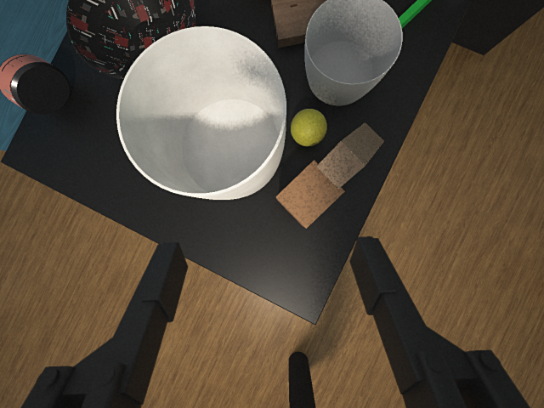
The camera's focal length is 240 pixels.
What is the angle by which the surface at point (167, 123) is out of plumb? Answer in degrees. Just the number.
4
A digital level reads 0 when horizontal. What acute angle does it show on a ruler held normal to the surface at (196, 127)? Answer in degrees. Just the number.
90
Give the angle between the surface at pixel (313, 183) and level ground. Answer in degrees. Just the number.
0
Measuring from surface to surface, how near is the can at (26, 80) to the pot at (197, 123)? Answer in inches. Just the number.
8.3
